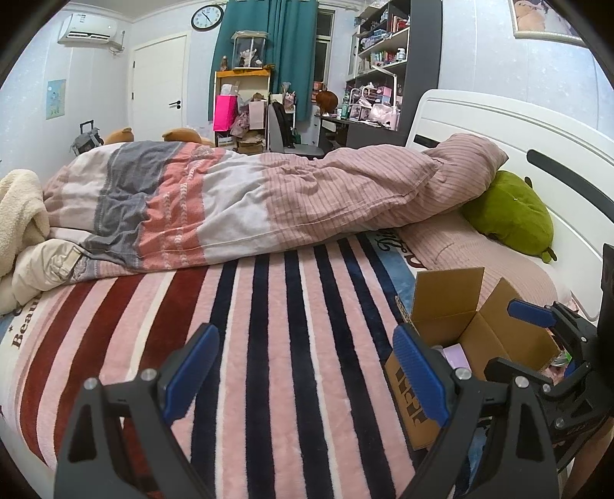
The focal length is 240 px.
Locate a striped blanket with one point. (268, 345)
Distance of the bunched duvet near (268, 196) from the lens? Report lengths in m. 0.502 meters
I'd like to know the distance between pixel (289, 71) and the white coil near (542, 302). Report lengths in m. This photo doesn't show any white coil.
